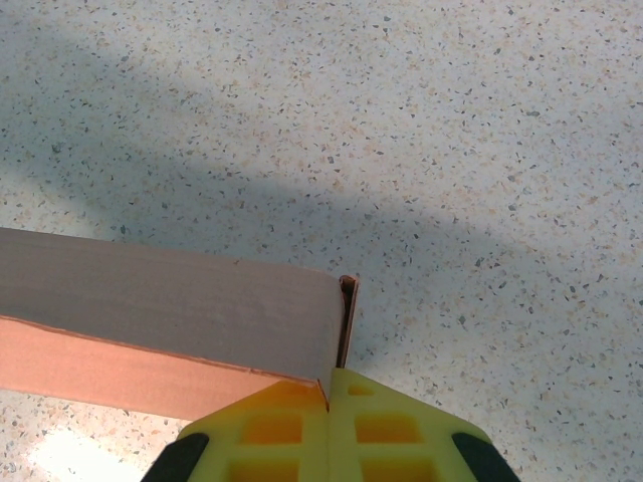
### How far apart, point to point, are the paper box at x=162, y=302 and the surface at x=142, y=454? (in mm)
139 millimetres.

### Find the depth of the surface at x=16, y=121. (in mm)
245 millimetres.

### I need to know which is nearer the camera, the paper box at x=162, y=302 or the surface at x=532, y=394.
The paper box at x=162, y=302.

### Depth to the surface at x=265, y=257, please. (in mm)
212 millimetres.

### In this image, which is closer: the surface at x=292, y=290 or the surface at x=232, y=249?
The surface at x=292, y=290.

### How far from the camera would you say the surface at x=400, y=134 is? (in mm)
227 millimetres.

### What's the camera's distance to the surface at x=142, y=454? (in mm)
188 millimetres.

